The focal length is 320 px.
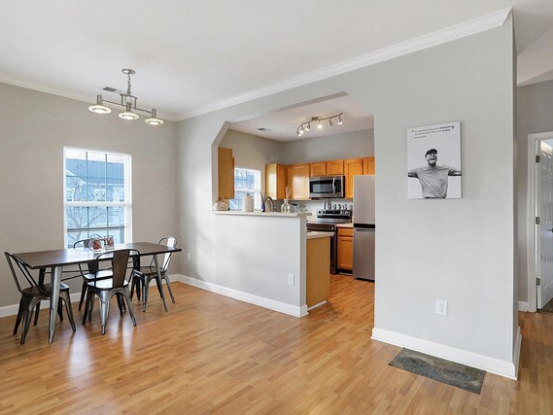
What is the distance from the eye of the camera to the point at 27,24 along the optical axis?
100 inches

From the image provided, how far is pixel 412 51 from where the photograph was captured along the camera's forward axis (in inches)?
112

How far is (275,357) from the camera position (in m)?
2.75

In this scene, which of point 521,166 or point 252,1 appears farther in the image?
point 521,166

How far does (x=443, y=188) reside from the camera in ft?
8.78

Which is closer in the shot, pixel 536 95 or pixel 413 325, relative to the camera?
pixel 413 325

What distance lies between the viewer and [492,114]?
8.15 ft

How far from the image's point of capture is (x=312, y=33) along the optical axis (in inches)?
107

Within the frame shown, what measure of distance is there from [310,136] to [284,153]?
862 mm

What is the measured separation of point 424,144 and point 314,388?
2.13m

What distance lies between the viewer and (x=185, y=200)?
207 inches

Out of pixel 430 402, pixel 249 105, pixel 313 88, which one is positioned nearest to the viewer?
pixel 430 402

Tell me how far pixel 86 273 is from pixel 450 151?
13.3 ft

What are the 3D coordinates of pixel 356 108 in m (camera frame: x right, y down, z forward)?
(1.18, -1.48, 4.82)

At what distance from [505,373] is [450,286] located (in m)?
0.70

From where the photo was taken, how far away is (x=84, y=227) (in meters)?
4.36

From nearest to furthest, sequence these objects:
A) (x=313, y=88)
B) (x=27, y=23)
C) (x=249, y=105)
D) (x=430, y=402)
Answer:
(x=430, y=402) → (x=27, y=23) → (x=313, y=88) → (x=249, y=105)

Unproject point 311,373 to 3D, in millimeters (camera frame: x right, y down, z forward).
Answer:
(267, 1280, 2481)

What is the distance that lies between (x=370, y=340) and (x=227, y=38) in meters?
3.04

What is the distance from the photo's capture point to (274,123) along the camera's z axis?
5797 millimetres

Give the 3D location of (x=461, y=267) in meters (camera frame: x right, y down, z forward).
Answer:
(1.49, 0.49, 2.63)

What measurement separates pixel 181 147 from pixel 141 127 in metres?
0.67

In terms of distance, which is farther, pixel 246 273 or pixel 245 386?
pixel 246 273
